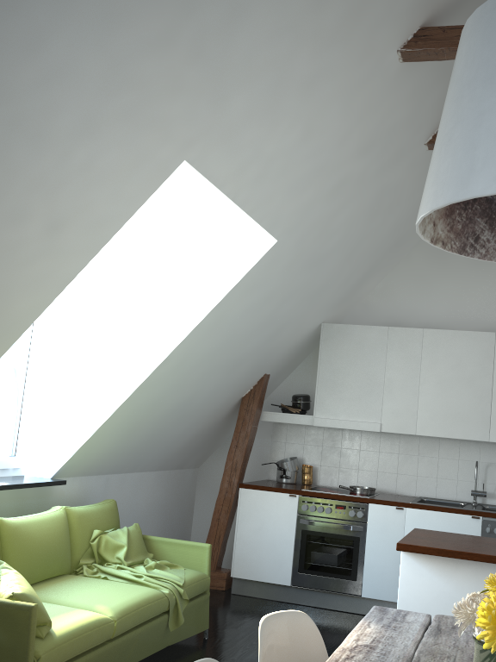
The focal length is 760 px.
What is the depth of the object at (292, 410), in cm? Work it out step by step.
Opposite edges: (279, 407), (306, 411)
Physical size ≈ 25.6 cm
Apparent size = √((306 − 279)² + (411 − 407)²) = 27 px
Depth = focal length × physical size / apparent size = 760 × 25.6 / 27 = 720.6 cm
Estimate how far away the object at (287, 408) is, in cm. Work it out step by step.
Opposite edges: (270, 404), (306, 412)
Physical size ≈ 33.5 cm
Apparent size = √((306 − 270)² + (412 − 404)²) = 37 px
Depth = focal length × physical size / apparent size = 760 × 33.5 / 37 = 688.1 cm
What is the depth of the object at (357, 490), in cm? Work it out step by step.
Opposite edges: (339, 487), (375, 491)
Physical size ≈ 31.6 cm
Apparent size = √((375 − 339)² + (491 − 487)²) = 36 px
Depth = focal length × physical size / apparent size = 760 × 31.6 / 36 = 667.1 cm
